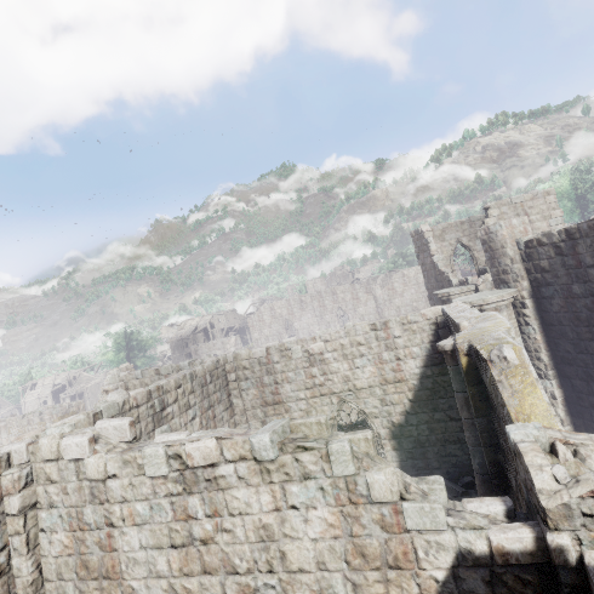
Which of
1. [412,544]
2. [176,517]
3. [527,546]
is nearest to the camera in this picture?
[527,546]

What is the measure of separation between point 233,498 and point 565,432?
199 inches

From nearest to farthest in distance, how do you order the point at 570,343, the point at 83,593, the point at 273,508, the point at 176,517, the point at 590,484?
the point at 590,484, the point at 273,508, the point at 176,517, the point at 83,593, the point at 570,343

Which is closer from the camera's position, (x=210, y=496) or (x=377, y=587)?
(x=377, y=587)

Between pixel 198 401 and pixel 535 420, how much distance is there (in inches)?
416

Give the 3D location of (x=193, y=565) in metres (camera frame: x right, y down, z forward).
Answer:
(-1.69, 4.32, 6.64)

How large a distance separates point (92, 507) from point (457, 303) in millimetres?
11861

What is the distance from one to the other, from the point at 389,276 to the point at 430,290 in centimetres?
3605

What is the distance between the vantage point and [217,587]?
6547 mm

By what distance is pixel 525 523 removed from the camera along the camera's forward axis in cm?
534

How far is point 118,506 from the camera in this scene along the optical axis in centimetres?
701

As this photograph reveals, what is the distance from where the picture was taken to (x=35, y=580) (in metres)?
7.38

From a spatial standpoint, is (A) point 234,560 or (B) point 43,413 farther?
(B) point 43,413

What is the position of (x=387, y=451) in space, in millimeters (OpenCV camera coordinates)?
(3418, 5835, 15423)

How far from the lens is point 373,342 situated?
15.1 m

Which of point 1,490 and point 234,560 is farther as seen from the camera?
point 1,490

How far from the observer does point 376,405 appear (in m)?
15.4

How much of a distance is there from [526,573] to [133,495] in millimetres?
5941

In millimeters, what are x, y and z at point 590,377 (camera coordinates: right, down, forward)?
(9755, 2635, 13401)

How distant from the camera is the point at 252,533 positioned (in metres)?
6.36

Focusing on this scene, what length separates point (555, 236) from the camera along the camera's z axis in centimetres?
1308

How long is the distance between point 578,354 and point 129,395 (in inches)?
569

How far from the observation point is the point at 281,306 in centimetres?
5825
